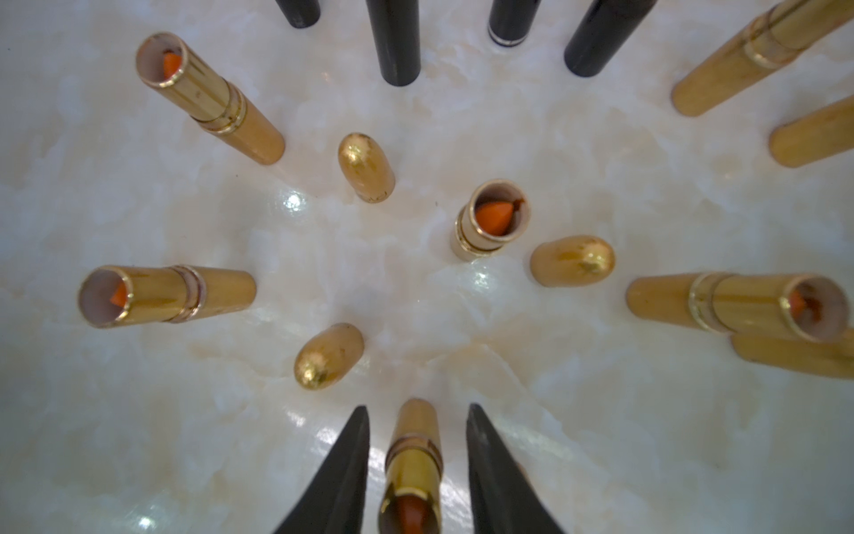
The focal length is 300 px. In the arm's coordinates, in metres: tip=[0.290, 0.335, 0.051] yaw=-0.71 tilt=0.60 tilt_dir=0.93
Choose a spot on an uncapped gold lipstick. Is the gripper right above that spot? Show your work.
Uncapped gold lipstick: pixel (414, 456)
Spot straight below the gripper: (419, 420)
Error right in the picture ≈ -0.001 m
Error up in the picture ≈ -0.005 m
Picture right, in the arm's axes = (cos(yaw), sin(yaw)) = (cos(-0.71), sin(-0.71)) = (0.758, -0.652)
Picture up, in the arm's axes = (-sin(yaw), cos(yaw)) = (0.652, 0.758)
Move = error right × picture right + error up × picture up = -0.001 × (0.758, -0.652) + (-0.005) × (0.652, 0.758) = (-0.004, -0.003) m
Target = tip + move = (0.290, 0.335) + (-0.004, -0.003) = (0.286, 0.332) m
Length of the move = √((-0.004)² + (-0.003)²) = 0.005 m
Lined up (within 0.02 m)? 0.005 < 0.02, so yes
